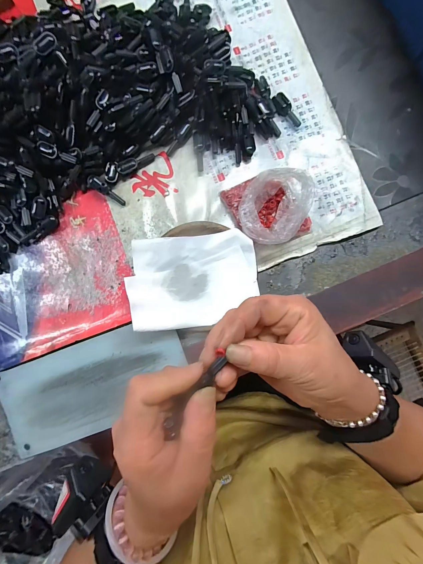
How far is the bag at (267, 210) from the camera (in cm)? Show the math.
Edge pixels: (220, 197), (314, 197)
True size ≈ 9.8 cm
Size in pixels = 314 - 220 = 94 px
Focal length ≈ 250 px
Depth = focal length · true size / size in pixels = 250 · 9.8 / 94 = 26.1 cm
